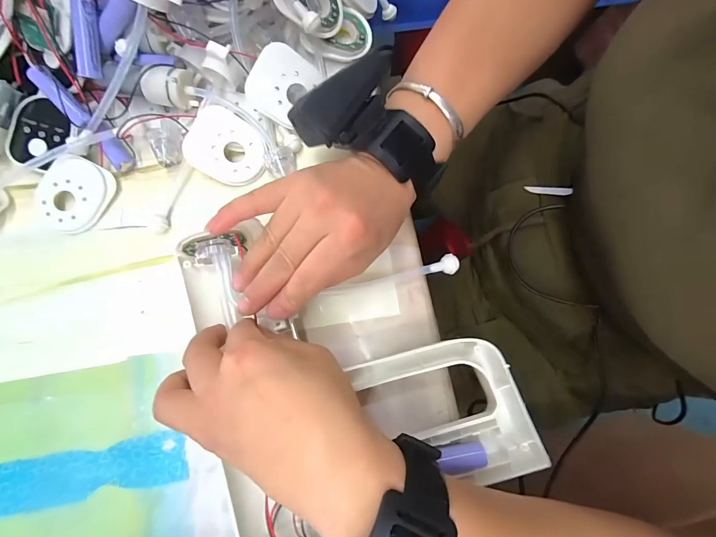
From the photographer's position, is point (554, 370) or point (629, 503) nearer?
point (554, 370)

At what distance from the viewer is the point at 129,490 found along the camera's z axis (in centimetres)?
23.8

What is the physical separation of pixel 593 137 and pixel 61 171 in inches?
14.51

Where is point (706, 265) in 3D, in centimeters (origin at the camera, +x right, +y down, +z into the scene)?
(15.5, -0.1, 16.0)

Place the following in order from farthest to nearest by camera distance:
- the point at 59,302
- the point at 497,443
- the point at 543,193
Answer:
the point at 543,193, the point at 59,302, the point at 497,443

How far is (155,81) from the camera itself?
255mm

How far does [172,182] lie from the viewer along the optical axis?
278 millimetres

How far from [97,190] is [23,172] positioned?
0.218ft

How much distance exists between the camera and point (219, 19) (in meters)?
0.271

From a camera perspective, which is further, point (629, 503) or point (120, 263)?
point (629, 503)

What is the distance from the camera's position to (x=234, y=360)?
6.50 inches

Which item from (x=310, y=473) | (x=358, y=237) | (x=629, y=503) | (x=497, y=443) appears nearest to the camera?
(x=310, y=473)

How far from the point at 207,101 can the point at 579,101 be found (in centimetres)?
32.3

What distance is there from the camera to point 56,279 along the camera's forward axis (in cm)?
26.0

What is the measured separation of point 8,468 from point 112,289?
0.128 meters

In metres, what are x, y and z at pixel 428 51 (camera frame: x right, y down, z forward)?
(0.046, -0.142, 0.235)

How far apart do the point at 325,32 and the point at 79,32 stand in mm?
168

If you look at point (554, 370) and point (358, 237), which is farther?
point (554, 370)

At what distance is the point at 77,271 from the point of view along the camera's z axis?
26.2 centimetres

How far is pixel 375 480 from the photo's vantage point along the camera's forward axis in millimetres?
148

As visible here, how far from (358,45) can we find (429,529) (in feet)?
1.062

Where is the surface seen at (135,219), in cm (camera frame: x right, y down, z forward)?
(-16.8, -3.7, 27.2)

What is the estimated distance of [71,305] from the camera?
10.19 inches
